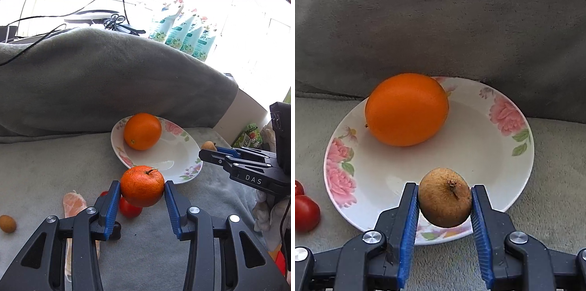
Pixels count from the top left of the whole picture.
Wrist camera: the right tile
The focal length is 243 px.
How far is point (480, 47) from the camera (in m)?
0.212
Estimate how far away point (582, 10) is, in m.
0.152
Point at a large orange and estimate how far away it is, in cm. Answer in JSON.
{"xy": [407, 109], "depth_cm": 19.8}
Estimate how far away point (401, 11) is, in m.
0.199
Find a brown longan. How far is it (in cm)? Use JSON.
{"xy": [445, 197], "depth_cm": 10.7}
